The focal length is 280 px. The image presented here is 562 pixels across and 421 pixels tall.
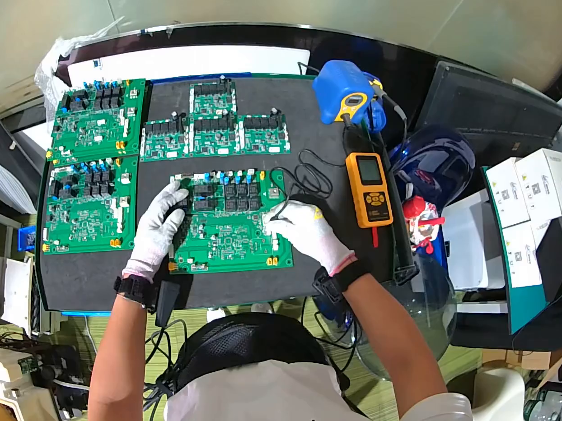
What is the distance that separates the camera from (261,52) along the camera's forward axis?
819 mm

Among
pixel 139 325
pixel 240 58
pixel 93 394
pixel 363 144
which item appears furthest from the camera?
pixel 240 58

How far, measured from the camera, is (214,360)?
34.8 cm

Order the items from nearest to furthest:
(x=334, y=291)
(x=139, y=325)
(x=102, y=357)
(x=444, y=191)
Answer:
(x=102, y=357), (x=139, y=325), (x=334, y=291), (x=444, y=191)

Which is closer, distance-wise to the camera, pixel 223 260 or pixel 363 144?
pixel 223 260

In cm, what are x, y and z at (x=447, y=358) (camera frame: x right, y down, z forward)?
(104.0, 89.3, 130.2)

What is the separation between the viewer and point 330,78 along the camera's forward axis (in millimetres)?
499

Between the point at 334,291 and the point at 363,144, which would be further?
the point at 363,144

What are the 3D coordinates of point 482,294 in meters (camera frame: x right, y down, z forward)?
(1.223, 0.489, 1.288)

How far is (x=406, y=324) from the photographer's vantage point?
30.6 centimetres

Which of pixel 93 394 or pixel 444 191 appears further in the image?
pixel 444 191

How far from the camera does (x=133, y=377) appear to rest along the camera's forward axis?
0.254 meters

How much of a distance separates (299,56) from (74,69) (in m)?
0.767

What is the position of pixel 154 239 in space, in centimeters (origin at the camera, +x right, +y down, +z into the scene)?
(-17.9, 4.0, 36.5)

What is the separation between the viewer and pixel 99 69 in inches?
27.30

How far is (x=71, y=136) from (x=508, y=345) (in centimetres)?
169.7

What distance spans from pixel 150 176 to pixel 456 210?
1.223 metres

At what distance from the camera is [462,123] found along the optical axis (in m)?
0.875

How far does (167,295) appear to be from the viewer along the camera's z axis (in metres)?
0.361

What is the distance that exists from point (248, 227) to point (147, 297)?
200 mm

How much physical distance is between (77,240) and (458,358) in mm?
1951

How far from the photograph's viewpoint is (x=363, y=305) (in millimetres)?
347

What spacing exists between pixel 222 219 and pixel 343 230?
213 millimetres
